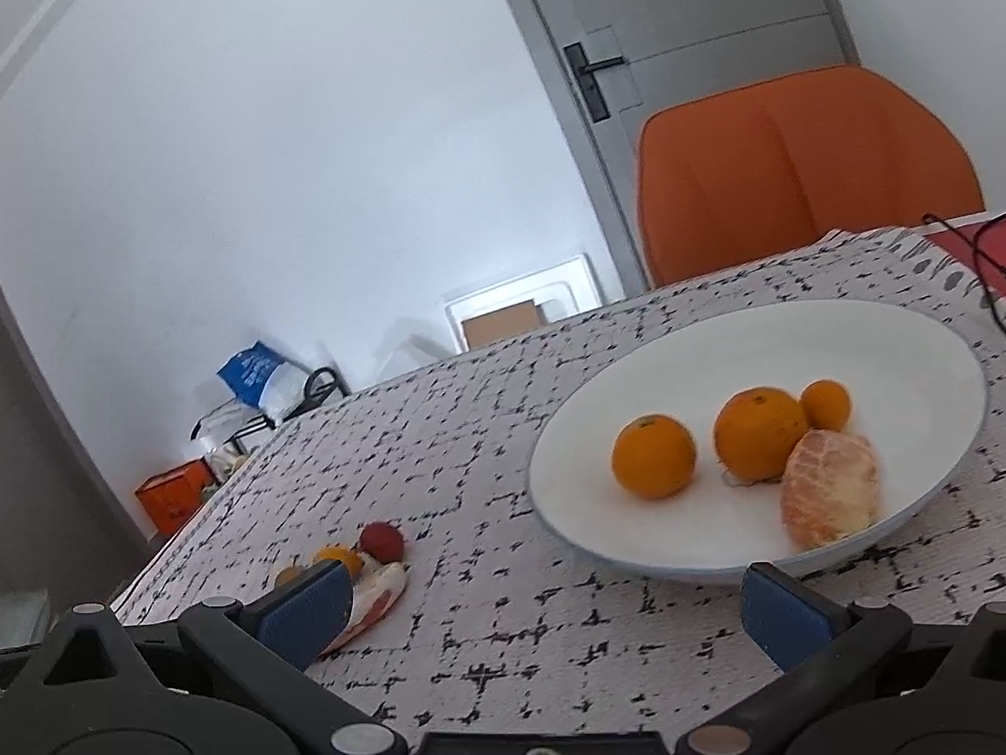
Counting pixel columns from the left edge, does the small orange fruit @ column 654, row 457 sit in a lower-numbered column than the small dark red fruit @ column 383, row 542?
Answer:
no
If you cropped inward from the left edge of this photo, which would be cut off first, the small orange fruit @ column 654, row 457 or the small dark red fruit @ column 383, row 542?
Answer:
the small dark red fruit
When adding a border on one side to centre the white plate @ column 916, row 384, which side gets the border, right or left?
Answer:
right
